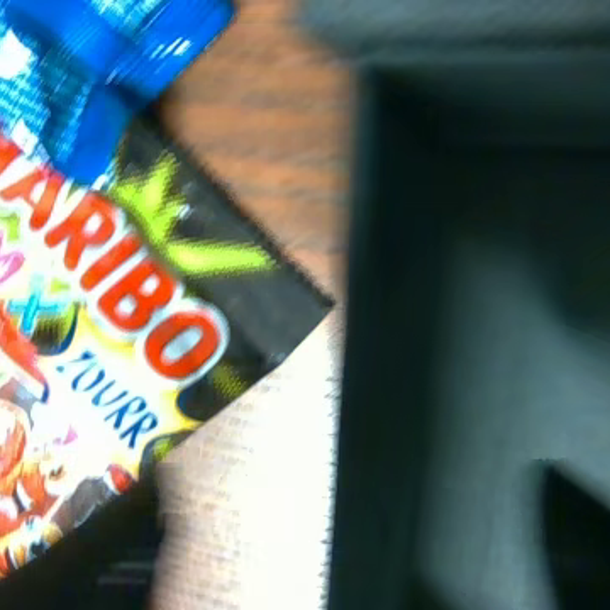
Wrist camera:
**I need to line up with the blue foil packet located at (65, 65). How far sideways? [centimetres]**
About 6.4 centimetres left, I think.

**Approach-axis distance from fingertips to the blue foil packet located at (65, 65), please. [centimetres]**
Looks like 6.4 centimetres.

